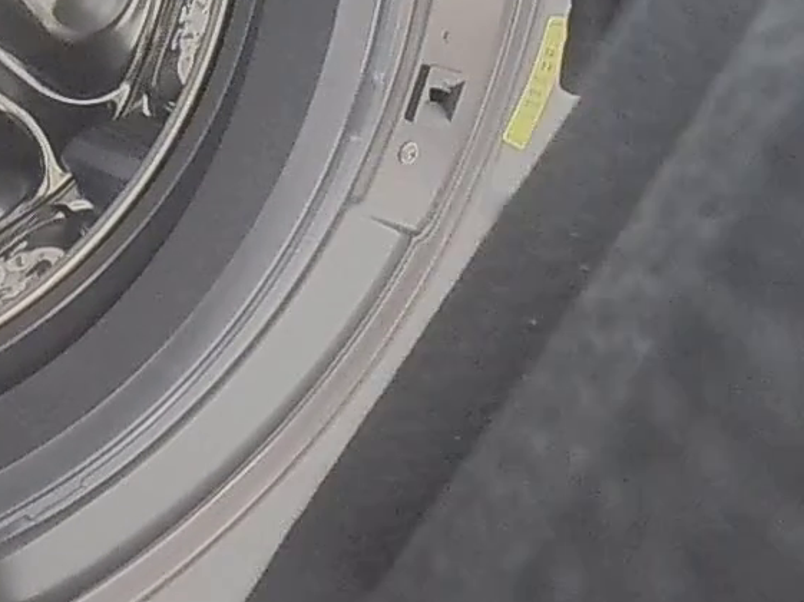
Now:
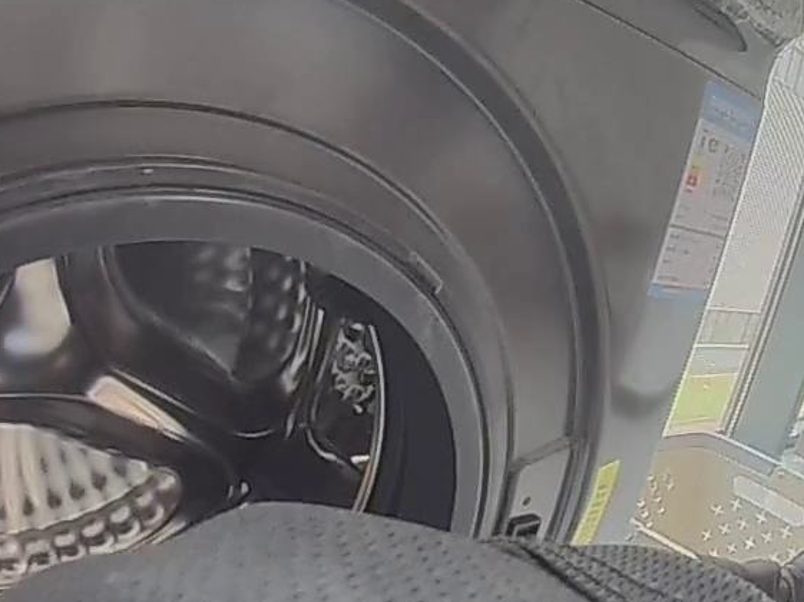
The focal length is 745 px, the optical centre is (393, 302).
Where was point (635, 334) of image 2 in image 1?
out of view
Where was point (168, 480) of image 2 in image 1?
out of view
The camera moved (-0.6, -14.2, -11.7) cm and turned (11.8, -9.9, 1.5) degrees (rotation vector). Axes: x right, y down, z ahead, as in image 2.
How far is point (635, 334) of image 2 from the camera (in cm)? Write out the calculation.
Same point in image 1: out of view, so can't triangulate
Depth ≈ 36.4 cm
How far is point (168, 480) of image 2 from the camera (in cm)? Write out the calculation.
Same point in image 1: out of view, so can't triangulate
Depth ≈ 59.8 cm
